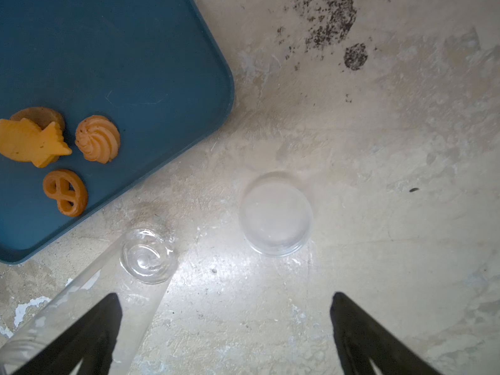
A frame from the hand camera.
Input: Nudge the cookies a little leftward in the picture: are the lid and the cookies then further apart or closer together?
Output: Further apart.
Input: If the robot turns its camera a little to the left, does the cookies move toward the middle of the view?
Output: Yes.
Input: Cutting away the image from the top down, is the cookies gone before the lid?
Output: Yes.
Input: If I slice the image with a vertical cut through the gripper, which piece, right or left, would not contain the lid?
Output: Left.
